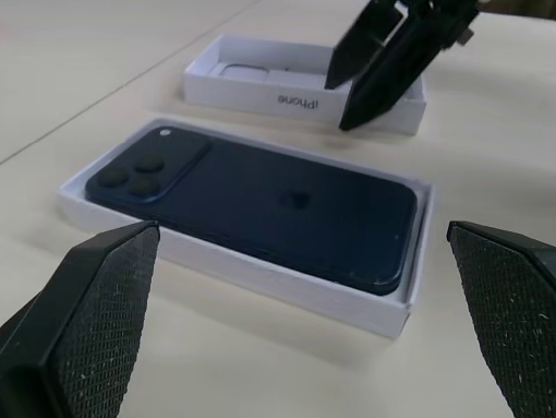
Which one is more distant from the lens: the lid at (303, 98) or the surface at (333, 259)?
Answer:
the lid at (303, 98)
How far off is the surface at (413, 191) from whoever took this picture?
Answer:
23.3 centimetres
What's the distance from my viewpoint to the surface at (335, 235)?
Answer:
19.5 centimetres
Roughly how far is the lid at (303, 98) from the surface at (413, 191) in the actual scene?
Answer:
12.3 centimetres
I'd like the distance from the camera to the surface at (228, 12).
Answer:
55.1 centimetres
